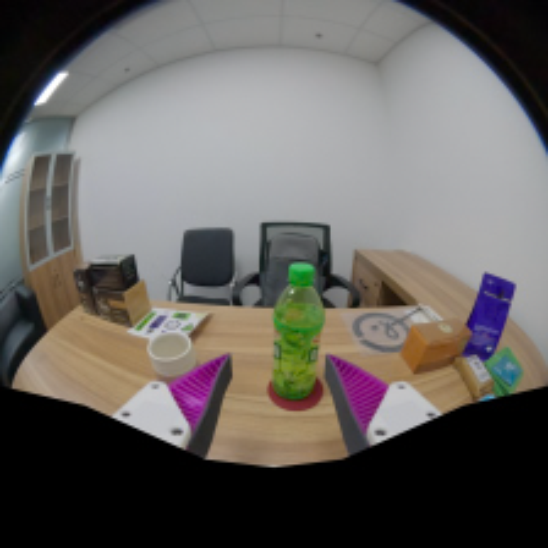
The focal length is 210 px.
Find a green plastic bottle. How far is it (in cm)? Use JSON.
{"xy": [297, 336], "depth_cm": 23.2}
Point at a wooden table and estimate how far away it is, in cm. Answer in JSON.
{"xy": [245, 422], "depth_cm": 24.1}
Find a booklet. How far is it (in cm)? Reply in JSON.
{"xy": [167, 321], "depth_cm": 47.3}
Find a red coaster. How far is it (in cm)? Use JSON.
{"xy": [297, 404], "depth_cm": 27.2}
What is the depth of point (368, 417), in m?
0.071
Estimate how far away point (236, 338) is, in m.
0.433
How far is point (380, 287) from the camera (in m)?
0.891
